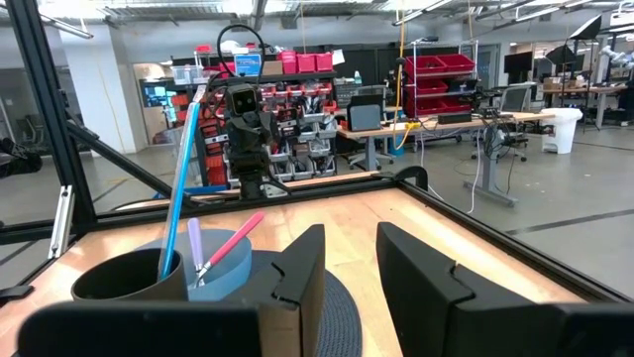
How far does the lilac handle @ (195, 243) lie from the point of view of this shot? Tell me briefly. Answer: Somewhere near 44.9 cm.
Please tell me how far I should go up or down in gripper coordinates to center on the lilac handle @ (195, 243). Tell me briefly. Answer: Move the gripper 18.5 cm down.
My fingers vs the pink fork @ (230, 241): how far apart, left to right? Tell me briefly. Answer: Probably 13.0 cm left.
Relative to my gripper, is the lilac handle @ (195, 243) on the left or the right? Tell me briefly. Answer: Left, that's it.
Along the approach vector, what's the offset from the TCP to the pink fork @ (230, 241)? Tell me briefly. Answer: Around 28.1 cm to go.
